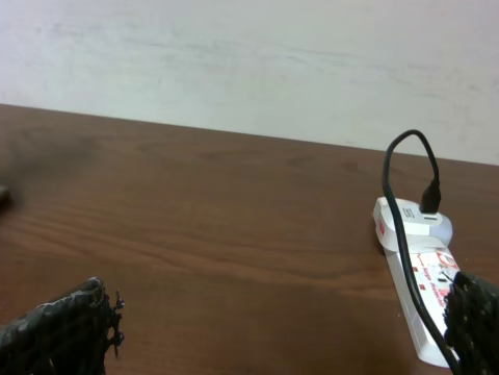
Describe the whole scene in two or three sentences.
A brown wooden surface stretches across the photo, with a pale wall behind it. On the right lies a white electrical device with red markings, with a black cable plugged into its top and arching down in front of it. Dark, rough-textured gripper fingers show at the lower left and lower right, and part of a dark object is at the left edge.
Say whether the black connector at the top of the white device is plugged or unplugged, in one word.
Plugged
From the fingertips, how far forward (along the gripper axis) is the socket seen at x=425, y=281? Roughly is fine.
about 160 mm
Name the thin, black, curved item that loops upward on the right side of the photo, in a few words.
A black cable
